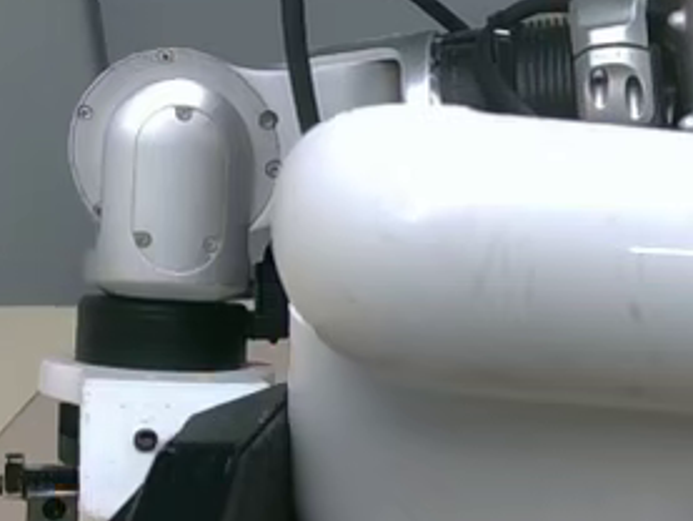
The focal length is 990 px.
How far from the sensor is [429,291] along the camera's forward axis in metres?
0.072

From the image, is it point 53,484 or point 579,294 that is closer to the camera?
point 579,294

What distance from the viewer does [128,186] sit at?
0.292 m

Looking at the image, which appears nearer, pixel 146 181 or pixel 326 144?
pixel 326 144

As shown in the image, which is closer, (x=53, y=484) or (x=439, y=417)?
(x=439, y=417)

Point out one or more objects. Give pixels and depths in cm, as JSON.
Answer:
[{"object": "case", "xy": [604, 366], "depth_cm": 7.3}]

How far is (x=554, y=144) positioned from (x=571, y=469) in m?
0.029

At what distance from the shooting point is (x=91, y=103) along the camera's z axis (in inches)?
12.11

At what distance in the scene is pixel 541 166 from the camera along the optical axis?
0.074 metres

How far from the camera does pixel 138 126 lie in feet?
0.956

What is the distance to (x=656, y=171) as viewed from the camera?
0.240 feet

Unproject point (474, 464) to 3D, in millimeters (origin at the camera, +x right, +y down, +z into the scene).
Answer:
(11, 18, 86)

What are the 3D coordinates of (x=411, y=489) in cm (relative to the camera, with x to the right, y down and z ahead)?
(0.6, 2.1, 8.8)

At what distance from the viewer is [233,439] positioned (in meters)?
0.084

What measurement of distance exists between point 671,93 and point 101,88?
16.7cm

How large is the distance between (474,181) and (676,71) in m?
0.232

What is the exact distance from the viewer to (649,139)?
7.7 centimetres
